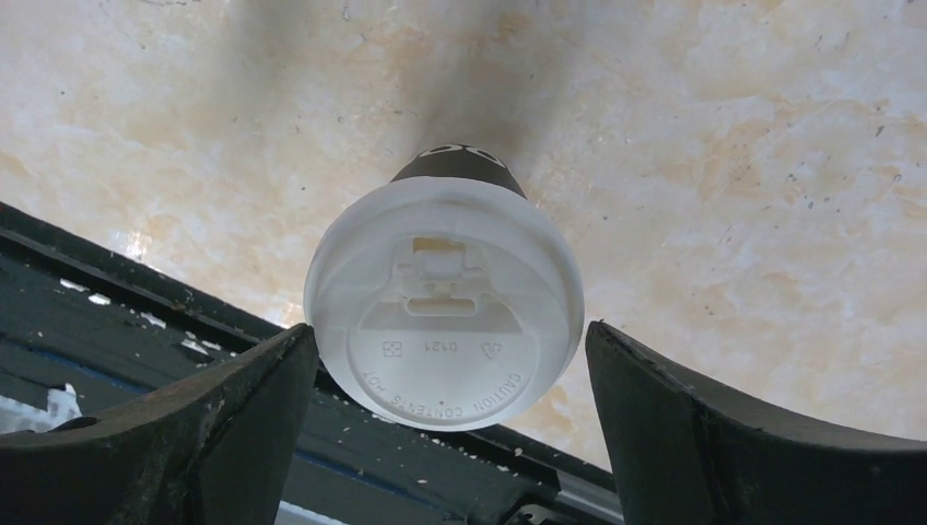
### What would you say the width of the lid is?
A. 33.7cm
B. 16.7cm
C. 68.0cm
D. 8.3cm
D. 8.3cm

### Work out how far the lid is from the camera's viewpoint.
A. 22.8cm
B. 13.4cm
B. 13.4cm

